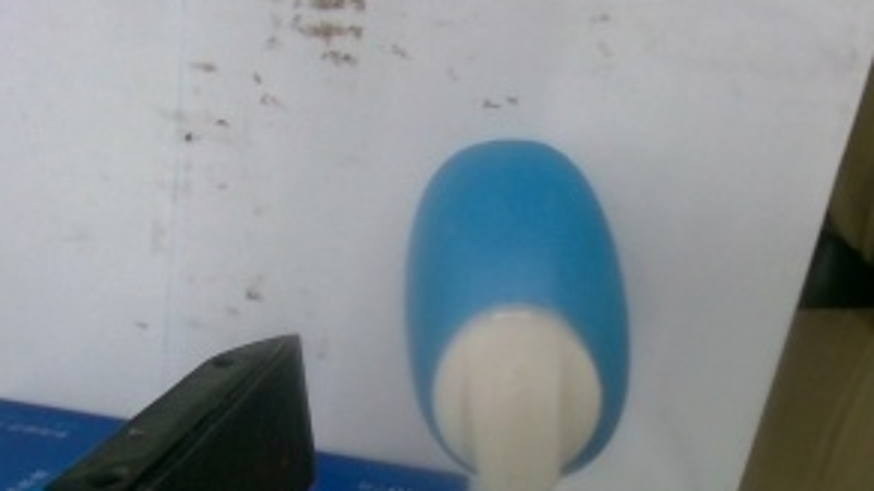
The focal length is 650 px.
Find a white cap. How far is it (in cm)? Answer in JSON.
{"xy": [516, 402], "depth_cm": 11.6}
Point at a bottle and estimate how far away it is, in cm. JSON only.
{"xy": [516, 282], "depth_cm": 13.5}
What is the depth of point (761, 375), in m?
0.322
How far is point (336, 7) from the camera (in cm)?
28.0
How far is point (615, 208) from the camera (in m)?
0.302
